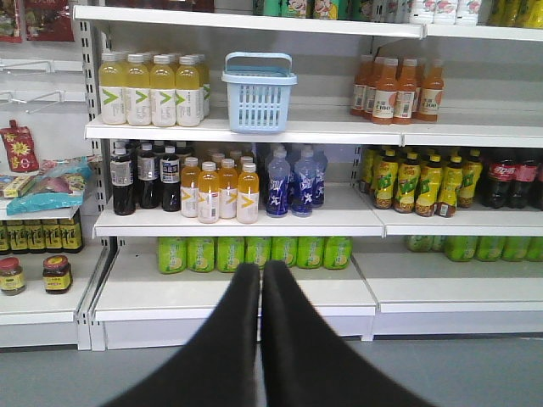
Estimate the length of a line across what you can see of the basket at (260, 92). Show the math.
Actual size ≈ 16.3 cm
Edges: (227, 92), (289, 92)
Size in the image = 289 - 227 = 62 px
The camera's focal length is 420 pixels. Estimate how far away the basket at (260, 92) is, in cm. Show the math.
Distance from the camera = focal length · actual size / size in the image = 420 · 16.3 / 62 = 110.4 cm
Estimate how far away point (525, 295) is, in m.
1.484
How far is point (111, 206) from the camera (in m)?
1.364
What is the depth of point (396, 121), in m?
1.356
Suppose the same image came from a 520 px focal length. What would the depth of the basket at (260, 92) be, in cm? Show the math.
Distance from the camera = focal length · actual size / size in the image = 520 · 16.3 / 62 = 136.7 cm
